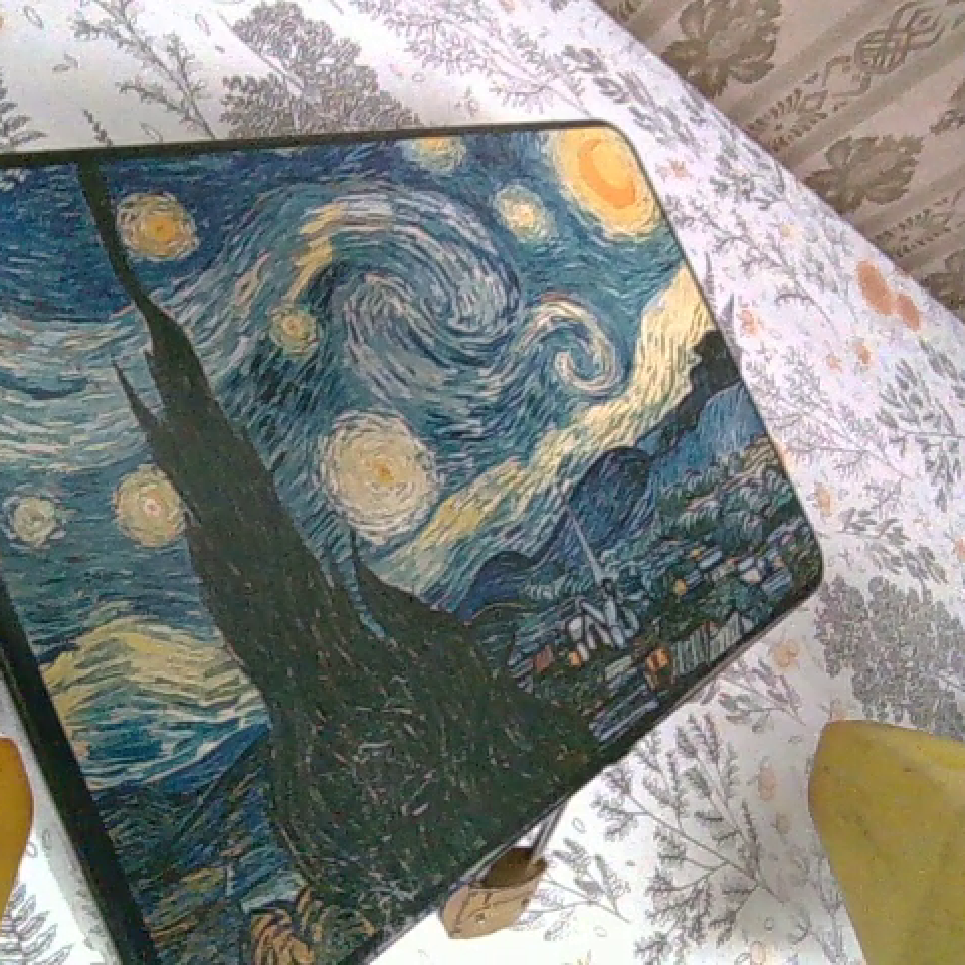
Is the tool tip closer to the padlock or the blue Starry Night tin box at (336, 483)?
The blue Starry Night tin box
